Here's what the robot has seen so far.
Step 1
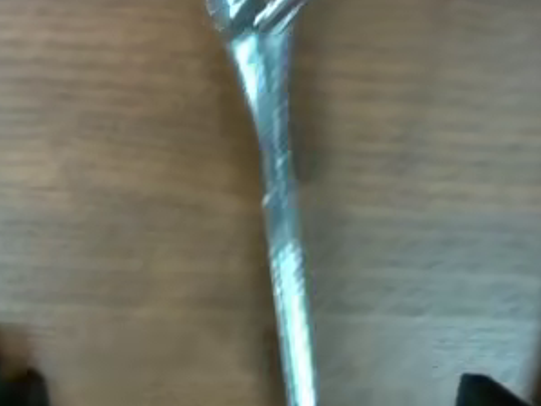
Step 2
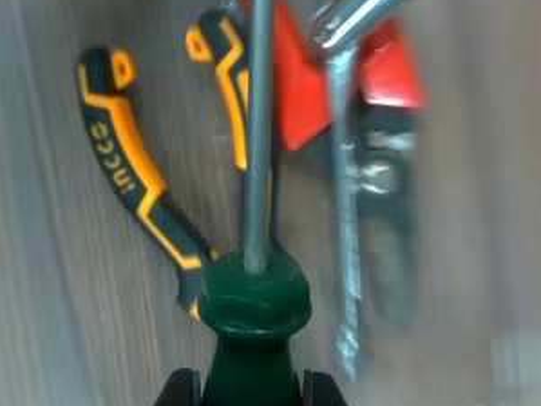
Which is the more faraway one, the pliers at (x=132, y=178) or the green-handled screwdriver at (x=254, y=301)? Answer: pliers
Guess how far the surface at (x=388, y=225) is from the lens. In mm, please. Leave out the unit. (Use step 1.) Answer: 134
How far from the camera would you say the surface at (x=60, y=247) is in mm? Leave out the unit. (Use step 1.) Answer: 128
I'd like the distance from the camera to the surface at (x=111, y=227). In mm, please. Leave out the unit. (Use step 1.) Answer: 128
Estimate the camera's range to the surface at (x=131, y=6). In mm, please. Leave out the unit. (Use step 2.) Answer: 209
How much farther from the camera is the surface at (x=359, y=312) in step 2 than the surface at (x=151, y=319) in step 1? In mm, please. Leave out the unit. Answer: 90
